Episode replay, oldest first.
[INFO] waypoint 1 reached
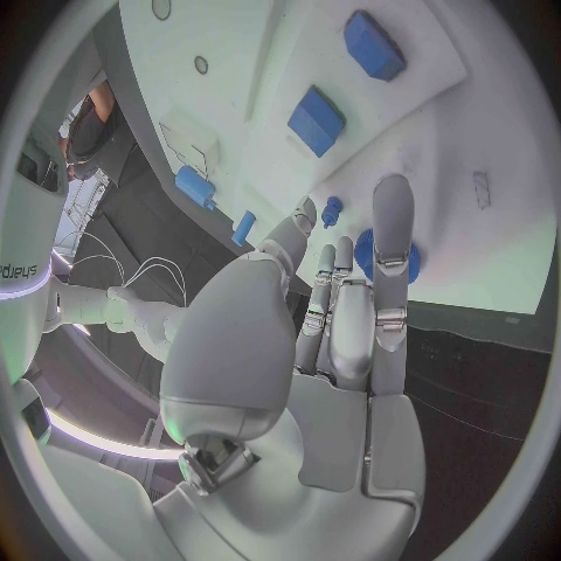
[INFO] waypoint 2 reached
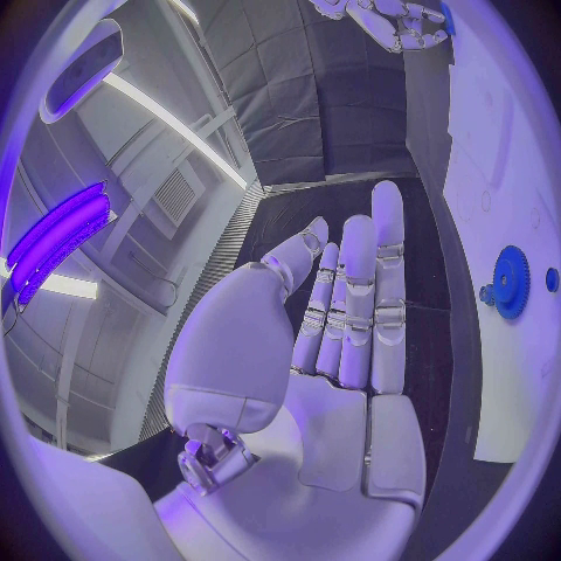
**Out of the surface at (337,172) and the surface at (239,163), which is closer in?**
surface at (337,172)

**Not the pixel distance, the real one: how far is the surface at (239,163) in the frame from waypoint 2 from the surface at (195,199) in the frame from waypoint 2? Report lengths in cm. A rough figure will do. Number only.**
90

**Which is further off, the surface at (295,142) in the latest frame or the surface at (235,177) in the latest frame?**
surface at (235,177) in the latest frame

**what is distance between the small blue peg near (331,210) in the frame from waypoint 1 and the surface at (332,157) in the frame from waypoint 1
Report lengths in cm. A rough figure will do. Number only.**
3

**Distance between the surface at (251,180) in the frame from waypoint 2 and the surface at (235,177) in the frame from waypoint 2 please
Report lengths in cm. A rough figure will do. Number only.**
23

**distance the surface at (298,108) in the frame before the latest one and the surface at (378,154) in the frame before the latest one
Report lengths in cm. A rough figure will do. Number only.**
5

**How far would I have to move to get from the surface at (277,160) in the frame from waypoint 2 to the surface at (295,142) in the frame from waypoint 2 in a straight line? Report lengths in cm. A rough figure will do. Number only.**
23

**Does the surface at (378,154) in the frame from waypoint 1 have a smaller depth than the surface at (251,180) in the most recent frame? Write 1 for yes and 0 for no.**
1

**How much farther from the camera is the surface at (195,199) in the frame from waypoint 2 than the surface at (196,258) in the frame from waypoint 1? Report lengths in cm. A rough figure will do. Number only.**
64

